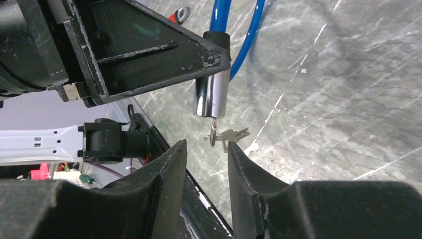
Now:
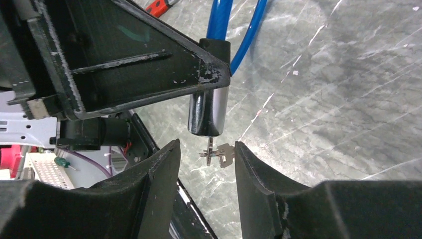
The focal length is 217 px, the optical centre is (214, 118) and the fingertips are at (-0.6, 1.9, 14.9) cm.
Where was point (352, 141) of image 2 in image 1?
[366, 130]
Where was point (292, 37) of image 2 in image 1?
[298, 38]
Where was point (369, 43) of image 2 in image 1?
[373, 35]
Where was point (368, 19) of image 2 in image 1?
[369, 13]
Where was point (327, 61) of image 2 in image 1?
[333, 56]
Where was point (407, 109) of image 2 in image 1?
[418, 93]
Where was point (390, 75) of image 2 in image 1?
[397, 63]
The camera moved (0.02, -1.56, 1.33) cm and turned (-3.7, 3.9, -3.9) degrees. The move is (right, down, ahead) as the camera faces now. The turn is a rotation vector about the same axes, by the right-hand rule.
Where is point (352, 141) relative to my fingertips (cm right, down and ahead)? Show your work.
Same point in image 1: (366, 130)
Lens distortion: small
Without the rotation = (366, 130) rotated by (3.7, -3.9, 3.9) degrees = (344, 125)
Parallax in y = 125 - 141 = -16 px
Pixels from centre = 125 - 118 = 7 px
Depth = (focal length · move down - pixels from centre · move ahead) / parallax = (217 · (-1.56) - 7 · 1.33) / (-16) = (-338.52 - 9.31) / (-16) = -347.83 / (-16) = 21.7 cm
Right of the camera = (x - centre x) · depth / focal length = (352 - 214) · 21.7 / 217 = 13.8 cm
Down from the camera = (y - centre y) · depth / focal length = (141 - 118) · 21.7 / 217 = 2.3 cm
From the fingertips = (right, down, depth) - fingertips = (13.8, 2.3, 21.7) - (-0.6, 1.9, 14.9) = (14.4, 0.4, 6.8) cm
If I closed now, would that point be between the fingertips? no
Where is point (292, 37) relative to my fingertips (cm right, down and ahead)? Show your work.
Same point in image 1: (298, 38)
Lens distortion: small
Without the rotation = (298, 38) rotated by (3.7, -3.9, 3.9) degrees = (289, 29)
Parallax in y = 29 - 37 = -8 px, too small to triangulate
Depth by eye ≈ 27.8 cm
Right of the camera ≈ 10.1 cm
Down from the camera ≈ -10.5 cm
From the fingertips = (right, down, depth) - fingertips = (10.1, -10.5, 27.8) - (-0.6, 1.9, 14.9) = (10.7, -12.4, 12.9) cm
If I closed now, would that point be between the fingertips? no
